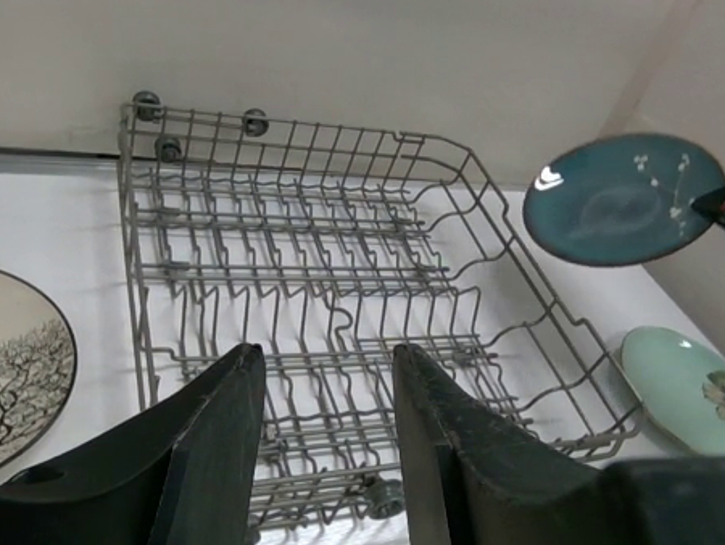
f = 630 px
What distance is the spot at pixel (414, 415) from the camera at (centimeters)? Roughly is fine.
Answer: 10
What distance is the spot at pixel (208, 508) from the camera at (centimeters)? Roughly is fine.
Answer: 9
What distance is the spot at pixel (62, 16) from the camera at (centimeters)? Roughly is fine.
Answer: 60
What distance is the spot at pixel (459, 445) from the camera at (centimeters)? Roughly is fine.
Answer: 8
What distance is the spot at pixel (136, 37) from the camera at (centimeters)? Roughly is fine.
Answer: 64
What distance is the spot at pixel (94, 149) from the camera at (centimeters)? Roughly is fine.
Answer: 71
